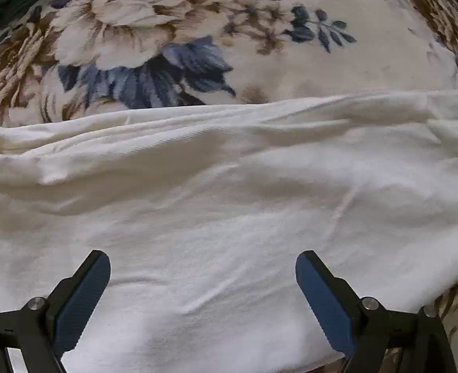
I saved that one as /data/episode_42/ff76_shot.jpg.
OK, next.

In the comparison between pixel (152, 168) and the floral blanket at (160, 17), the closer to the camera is pixel (152, 168).
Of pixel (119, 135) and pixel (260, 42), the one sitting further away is pixel (260, 42).
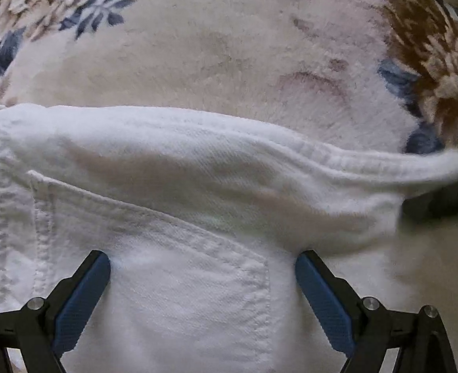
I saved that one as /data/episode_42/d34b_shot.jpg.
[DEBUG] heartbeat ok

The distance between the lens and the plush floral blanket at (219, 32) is 13 centimeters.
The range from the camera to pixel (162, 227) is 12 centimeters.
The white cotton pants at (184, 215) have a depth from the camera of 12 centimeters.
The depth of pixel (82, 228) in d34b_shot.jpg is 12 centimeters.
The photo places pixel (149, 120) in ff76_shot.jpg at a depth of 20 centimeters.
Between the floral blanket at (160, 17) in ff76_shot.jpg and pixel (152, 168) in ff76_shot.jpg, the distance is 19 centimeters.
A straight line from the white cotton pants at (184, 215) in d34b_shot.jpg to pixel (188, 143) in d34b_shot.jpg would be 4 centimeters long.
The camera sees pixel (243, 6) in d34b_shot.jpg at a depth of 14 centimeters.
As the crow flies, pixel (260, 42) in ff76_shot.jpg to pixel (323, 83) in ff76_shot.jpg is 8 centimeters.
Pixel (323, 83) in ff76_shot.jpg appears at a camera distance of 22 centimeters.
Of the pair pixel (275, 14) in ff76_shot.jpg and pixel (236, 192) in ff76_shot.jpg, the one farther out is pixel (275, 14) in ff76_shot.jpg.
